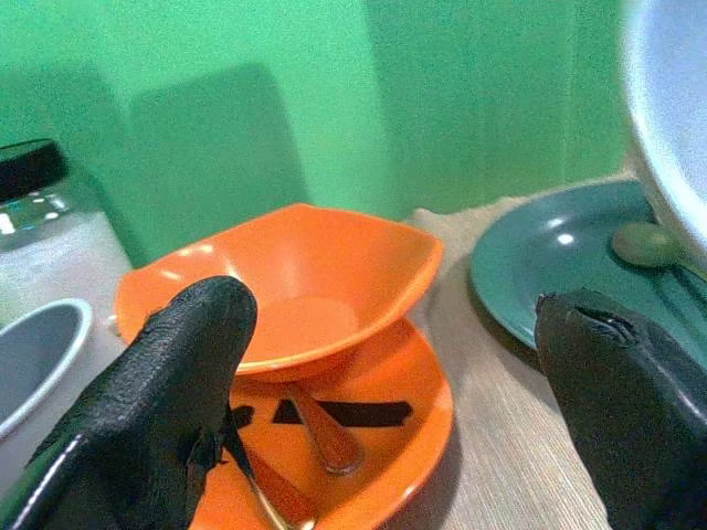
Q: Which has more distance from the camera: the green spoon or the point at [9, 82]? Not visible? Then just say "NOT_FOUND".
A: The point at [9, 82].
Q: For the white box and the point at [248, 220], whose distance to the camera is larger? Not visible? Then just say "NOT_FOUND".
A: NOT_FOUND
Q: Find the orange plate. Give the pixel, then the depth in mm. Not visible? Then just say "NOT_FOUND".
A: [376, 443], 221mm
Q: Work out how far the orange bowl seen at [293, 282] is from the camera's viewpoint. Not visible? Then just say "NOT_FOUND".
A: 332mm.
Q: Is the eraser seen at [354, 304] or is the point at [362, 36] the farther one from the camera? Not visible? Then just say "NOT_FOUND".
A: NOT_FOUND
